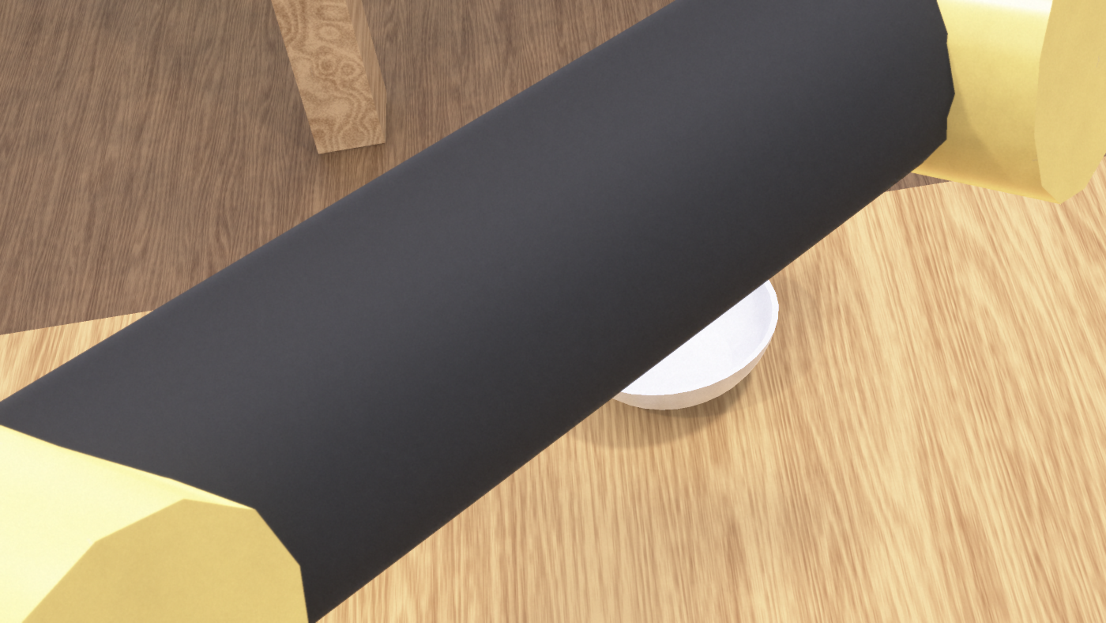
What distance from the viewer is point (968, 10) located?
0.534 meters

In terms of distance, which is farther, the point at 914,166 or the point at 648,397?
the point at 648,397

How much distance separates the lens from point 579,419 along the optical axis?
47.4 centimetres

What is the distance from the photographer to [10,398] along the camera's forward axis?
0.408 meters

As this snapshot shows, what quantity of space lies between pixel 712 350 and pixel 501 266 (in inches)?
22.41

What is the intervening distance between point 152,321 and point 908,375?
1.987ft

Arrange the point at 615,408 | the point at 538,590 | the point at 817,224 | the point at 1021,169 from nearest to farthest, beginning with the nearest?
the point at 817,224, the point at 1021,169, the point at 538,590, the point at 615,408

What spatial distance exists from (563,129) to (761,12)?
74mm

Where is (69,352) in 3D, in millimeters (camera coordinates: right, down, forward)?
(-262, 22, 1092)

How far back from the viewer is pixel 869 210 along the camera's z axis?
3.501 ft

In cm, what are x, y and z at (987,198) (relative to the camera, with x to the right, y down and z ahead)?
(22.8, -6.0, 105.9)

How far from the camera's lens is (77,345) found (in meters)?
1.095

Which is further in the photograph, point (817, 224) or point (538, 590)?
point (538, 590)

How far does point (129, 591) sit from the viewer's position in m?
0.349

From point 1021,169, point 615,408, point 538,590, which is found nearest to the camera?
point 1021,169

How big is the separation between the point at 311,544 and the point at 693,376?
1.959 ft

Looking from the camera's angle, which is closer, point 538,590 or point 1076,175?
point 1076,175

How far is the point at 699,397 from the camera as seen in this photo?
3.105ft

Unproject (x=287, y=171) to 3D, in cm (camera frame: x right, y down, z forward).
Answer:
(-29.9, -15.7, 225.8)

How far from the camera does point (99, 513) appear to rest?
348 mm

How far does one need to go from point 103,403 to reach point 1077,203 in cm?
74.6

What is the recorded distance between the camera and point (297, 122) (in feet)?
7.634

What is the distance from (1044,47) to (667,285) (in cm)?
13.2
